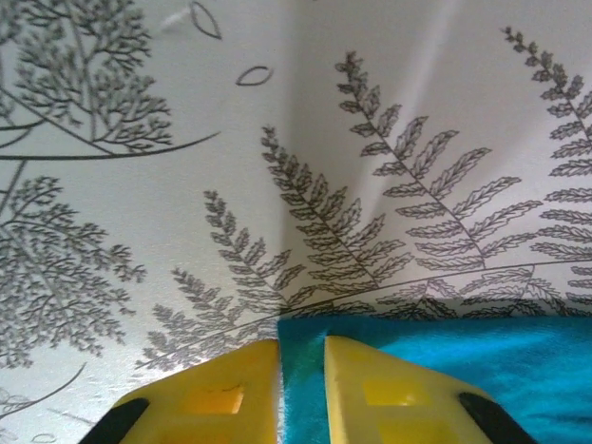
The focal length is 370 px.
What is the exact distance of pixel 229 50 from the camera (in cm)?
6.6

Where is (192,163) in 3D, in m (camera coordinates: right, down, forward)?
(-0.021, -0.012, 0.074)

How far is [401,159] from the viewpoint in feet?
0.24

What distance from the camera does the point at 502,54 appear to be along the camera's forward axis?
0.07 metres

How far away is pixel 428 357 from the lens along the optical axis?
9.2cm

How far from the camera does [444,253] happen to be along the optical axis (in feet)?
0.27

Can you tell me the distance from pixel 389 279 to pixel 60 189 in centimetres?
7.4

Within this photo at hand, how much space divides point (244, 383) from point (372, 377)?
0.03 metres

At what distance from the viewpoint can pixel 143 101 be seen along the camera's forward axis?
6.9 centimetres

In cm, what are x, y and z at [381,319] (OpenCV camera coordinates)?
(2.1, 2.4, 9.1)

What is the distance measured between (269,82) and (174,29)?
1.9 cm

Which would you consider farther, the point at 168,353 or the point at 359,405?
the point at 168,353

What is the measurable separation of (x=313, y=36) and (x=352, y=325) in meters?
0.06

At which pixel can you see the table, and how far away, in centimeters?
(179,183), 7.6 centimeters

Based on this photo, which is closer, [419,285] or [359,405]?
[359,405]

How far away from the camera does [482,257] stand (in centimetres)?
8.4

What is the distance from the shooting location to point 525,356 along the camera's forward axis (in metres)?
0.09
